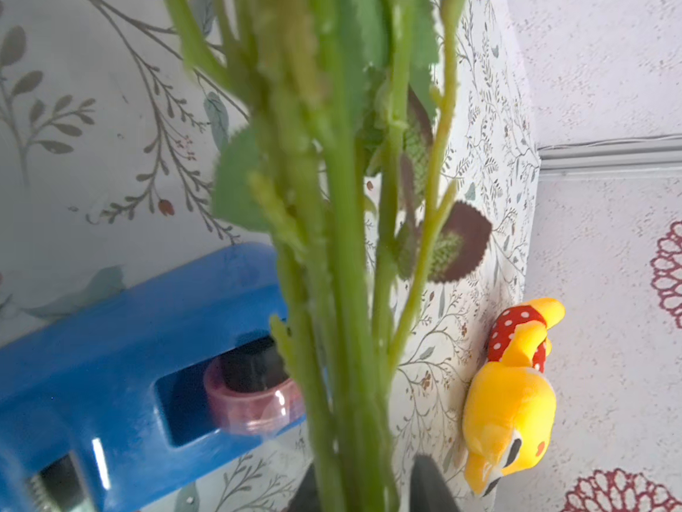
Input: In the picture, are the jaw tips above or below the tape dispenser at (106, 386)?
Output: The jaw tips appear below the tape dispenser at (106, 386) in the picture.
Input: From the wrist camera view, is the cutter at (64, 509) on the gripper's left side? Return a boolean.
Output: True
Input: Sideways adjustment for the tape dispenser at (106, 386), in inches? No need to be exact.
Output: My estimate is 3 in left.
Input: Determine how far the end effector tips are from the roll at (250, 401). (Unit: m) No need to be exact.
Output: Estimated at 0.05 m.
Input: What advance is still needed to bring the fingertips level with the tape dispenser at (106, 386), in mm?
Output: I'd say 14 mm.
